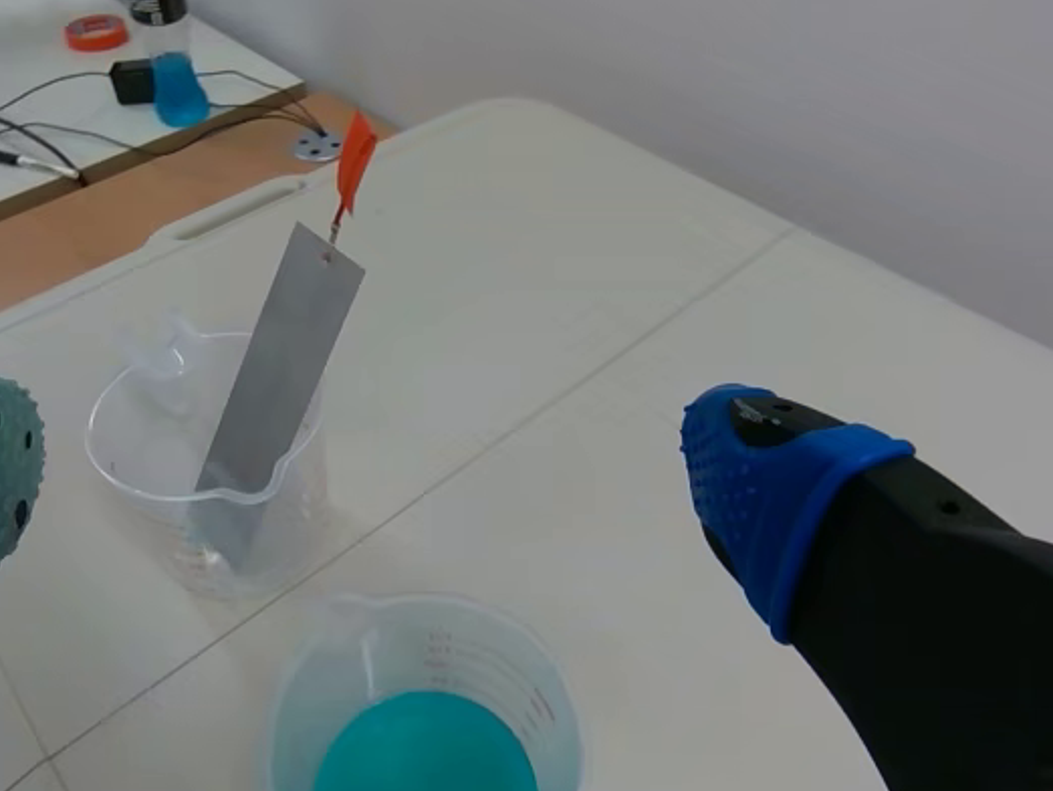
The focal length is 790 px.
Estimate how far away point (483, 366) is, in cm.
45.0
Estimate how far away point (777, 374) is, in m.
0.443
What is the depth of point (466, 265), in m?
0.509
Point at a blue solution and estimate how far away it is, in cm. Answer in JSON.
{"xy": [178, 93], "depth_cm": 102.0}
